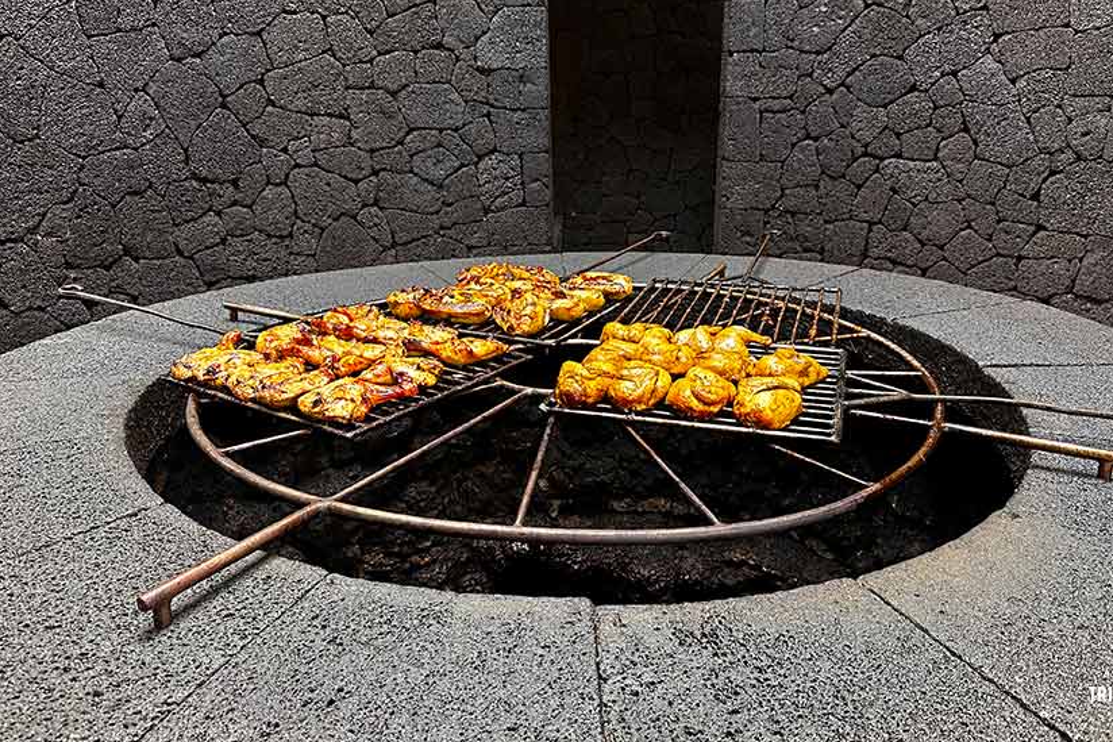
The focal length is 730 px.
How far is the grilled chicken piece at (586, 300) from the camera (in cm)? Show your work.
Opposite edges: (566, 297), (604, 297)
Physical size: about 15.0 cm
Size in the image = 604 - 566 = 38 px
Distance from the camera = focal length * physical size / size in the image = 730 * 15.0 / 38 = 288.2 cm
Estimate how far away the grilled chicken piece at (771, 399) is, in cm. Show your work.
Opposite edges: (732, 403), (803, 403)
Physical size: about 18.6 cm
Size in the image = 803 - 732 = 71 px
Distance from the camera = focal length * physical size / size in the image = 730 * 18.6 / 71 = 191.2 cm
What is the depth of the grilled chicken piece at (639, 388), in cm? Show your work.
Opposite edges: (609, 386), (670, 386)
Physical size: about 17.0 cm
Size in the image = 670 - 609 = 61 px
Distance from the camera = focal length * physical size / size in the image = 730 * 17.0 / 61 = 203.4 cm
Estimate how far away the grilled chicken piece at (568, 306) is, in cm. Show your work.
Opposite edges: (549, 306), (586, 306)
Physical size: about 14.0 cm
Size in the image = 586 - 549 = 37 px
Distance from the camera = focal length * physical size / size in the image = 730 * 14.0 / 37 = 276.2 cm
